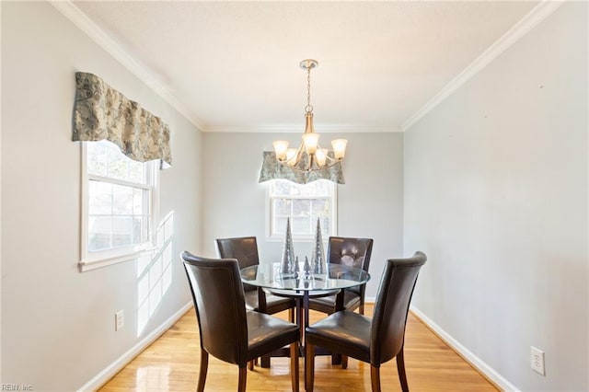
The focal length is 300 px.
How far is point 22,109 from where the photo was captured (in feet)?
4.97

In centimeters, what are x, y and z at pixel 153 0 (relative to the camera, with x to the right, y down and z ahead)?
(-78, -109, 169)

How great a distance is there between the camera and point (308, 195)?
4.19 meters

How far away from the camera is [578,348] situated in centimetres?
156

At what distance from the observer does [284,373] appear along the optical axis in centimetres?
230

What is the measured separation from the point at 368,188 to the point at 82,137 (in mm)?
3255

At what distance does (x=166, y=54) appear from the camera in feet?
7.47

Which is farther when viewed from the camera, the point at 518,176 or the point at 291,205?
the point at 291,205

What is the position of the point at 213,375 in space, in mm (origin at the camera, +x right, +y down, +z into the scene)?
(-599, 1338, 2260)

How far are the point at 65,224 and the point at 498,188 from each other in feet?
9.29

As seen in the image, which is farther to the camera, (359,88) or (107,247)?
(359,88)

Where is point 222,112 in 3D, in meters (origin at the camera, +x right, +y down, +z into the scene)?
(-0.86, -0.99, 3.61)

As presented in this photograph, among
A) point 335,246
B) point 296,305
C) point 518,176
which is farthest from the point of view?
point 335,246

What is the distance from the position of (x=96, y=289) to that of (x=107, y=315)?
25 centimetres

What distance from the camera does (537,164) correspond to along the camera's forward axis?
181 cm

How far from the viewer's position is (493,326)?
218cm

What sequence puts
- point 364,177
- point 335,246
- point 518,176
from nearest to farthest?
point 518,176
point 335,246
point 364,177

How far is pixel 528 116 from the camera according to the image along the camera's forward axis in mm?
1878

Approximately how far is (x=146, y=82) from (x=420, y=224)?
10.5 feet

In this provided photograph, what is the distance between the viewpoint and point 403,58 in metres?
2.32

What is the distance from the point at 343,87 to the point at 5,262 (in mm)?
2670

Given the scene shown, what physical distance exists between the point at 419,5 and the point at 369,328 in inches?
76.9

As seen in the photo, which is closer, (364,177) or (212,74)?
(212,74)
